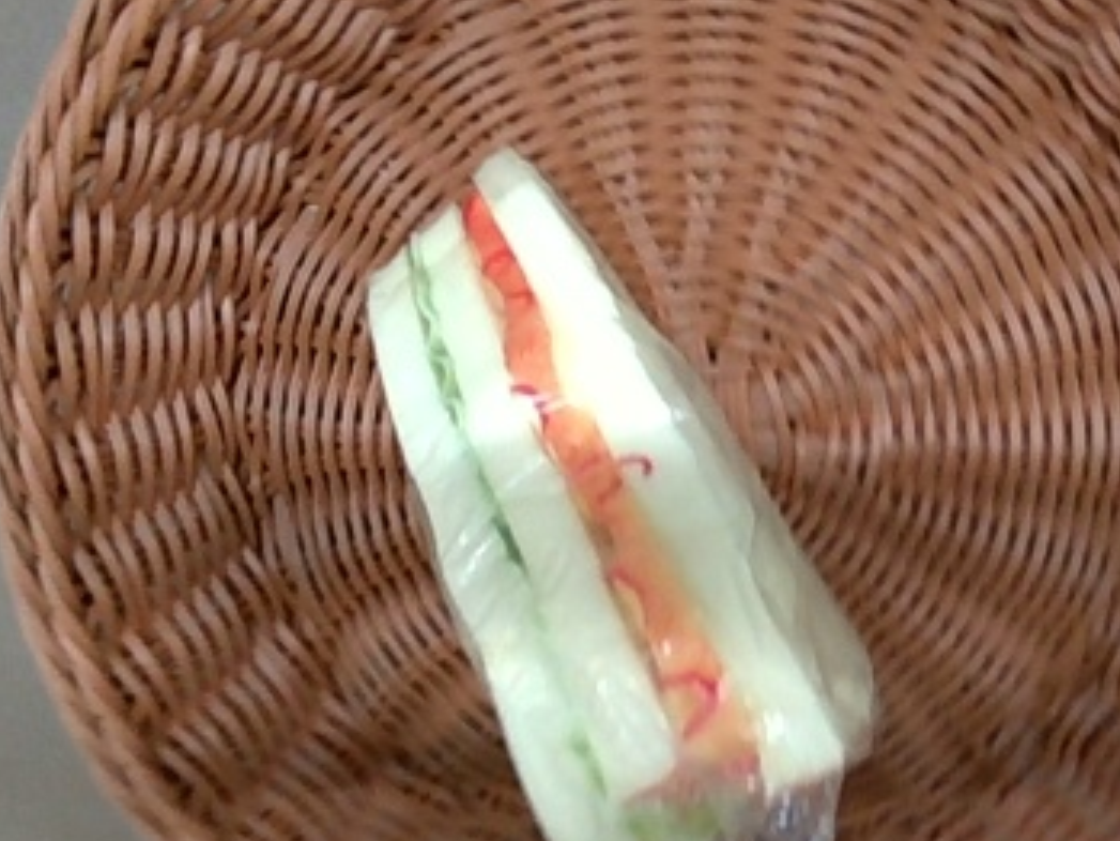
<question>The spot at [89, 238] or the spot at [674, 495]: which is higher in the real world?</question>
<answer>It's the spot at [674, 495].</answer>
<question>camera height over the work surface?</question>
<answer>It's 29.9 cm up.</answer>
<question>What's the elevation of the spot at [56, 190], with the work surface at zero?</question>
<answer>Its height is 5.7 cm.</answer>
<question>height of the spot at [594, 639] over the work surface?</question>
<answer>Its height is 11.0 cm.</answer>
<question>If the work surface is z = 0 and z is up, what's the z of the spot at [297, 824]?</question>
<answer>Its height is 3.8 cm.</answer>
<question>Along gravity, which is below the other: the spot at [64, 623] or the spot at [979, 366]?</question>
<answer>The spot at [979, 366] is lower.</answer>
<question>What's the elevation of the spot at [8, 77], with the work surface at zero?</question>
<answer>It's 0.0 cm up.</answer>
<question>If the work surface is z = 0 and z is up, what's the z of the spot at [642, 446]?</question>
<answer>Its height is 8.8 cm.</answer>
